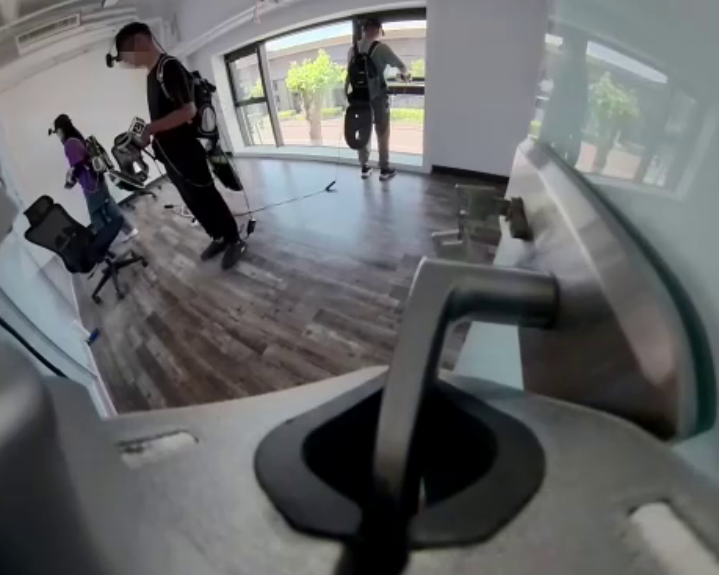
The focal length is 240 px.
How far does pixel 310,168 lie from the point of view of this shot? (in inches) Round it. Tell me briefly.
Pixel 310,168 is at a depth of 114 in.
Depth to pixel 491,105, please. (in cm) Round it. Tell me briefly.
The estimated depth of pixel 491,105 from the camera is 159 cm.
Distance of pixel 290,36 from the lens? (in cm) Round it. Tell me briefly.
The camera sees pixel 290,36 at a depth of 219 cm.
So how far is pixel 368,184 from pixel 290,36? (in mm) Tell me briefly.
The distance of pixel 368,184 from pixel 290,36 is about 2529 mm.
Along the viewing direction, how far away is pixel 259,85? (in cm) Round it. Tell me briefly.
Pixel 259,85 lies at roughly 289 cm from the camera.
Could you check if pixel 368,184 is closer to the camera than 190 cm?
no
